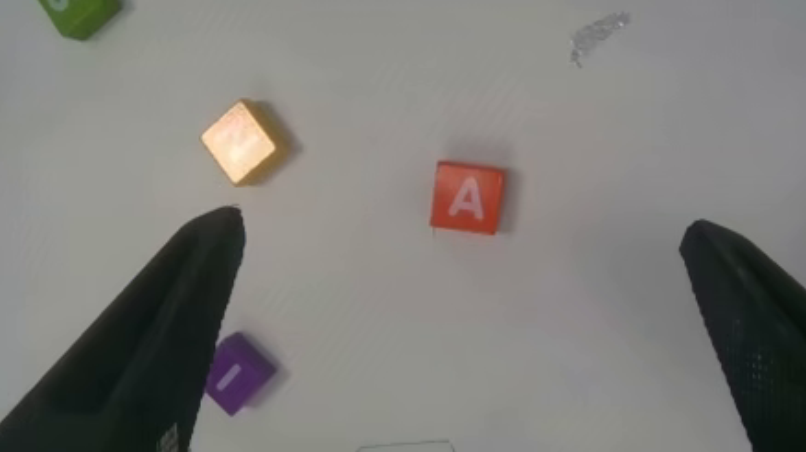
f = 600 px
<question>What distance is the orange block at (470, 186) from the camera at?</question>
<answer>It's 26.5 cm away.</answer>
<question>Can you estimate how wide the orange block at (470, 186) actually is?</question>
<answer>2.9 cm or so.</answer>
